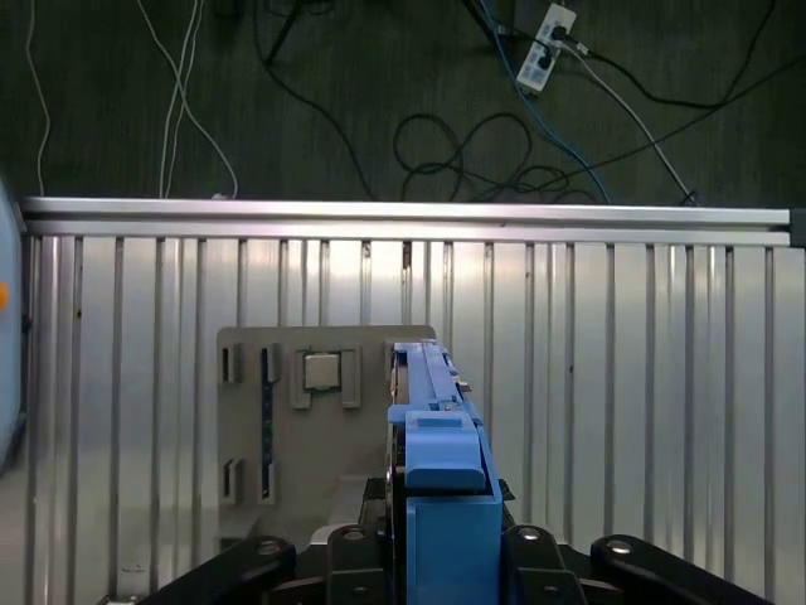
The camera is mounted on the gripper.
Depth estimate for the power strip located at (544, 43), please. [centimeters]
The depth is 131.3 cm.

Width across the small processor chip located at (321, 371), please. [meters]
Best guess: 0.032 m.

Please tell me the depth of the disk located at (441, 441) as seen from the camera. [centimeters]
It's about 11.9 cm away.

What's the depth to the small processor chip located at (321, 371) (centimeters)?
I'd estimate 46.5 cm.

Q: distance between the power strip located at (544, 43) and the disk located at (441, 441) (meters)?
Roughly 1.450 m.

